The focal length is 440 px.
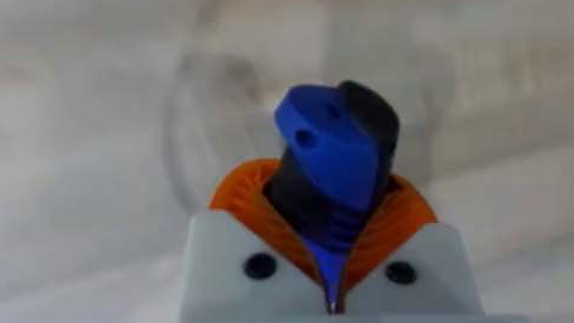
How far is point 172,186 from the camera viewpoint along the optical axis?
329mm

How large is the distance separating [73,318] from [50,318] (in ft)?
0.052

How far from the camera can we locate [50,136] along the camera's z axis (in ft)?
1.038

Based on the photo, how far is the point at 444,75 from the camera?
319 mm

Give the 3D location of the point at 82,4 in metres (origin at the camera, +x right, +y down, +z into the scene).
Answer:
(-0.132, -0.102, 0.294)

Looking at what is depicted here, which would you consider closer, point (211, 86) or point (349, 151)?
point (349, 151)

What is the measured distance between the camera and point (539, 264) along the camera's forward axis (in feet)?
1.176

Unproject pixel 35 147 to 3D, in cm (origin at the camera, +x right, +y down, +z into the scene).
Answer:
(-17.3, -1.0, 31.8)

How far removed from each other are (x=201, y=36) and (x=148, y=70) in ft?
0.142

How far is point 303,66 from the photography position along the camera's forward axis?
12.28 inches

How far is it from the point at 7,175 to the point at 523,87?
383 mm

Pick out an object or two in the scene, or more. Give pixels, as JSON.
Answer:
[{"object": "blue screwdriver", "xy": [327, 136]}]

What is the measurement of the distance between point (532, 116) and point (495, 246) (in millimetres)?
112

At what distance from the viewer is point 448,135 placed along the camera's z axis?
33.1 centimetres

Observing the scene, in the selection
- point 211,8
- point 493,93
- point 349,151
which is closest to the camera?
point 349,151

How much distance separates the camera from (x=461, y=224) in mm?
348

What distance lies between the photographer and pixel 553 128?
33.3 cm
